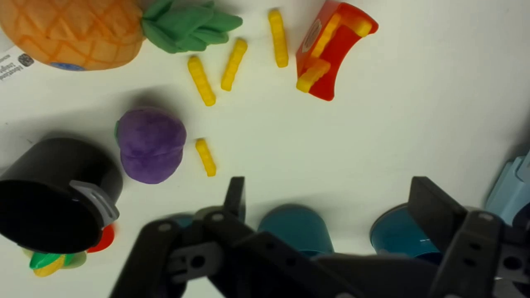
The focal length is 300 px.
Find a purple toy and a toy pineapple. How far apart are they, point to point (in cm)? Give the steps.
Purple toy: pixel (150, 130), depth ≈ 29.2 cm
Toy pineapple: pixel (78, 34), depth ≈ 21.4 cm
Offset in the image plane ≈ 6.7 cm
Depth offset = 29.2 - 21.4 = 7.8 cm
Straight-line distance = √(offset in the image plane² + depth offset²) = √(6.7² + 7.8²) = 10.3 cm
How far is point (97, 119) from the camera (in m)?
0.339
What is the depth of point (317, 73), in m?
0.260
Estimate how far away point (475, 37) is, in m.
0.316
